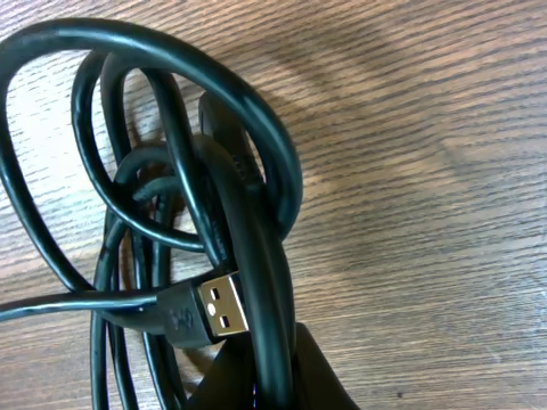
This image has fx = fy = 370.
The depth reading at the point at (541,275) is 12.0 centimeters.
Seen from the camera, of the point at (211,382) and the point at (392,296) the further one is the point at (392,296).
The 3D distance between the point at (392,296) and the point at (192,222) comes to 7.6 centimeters.
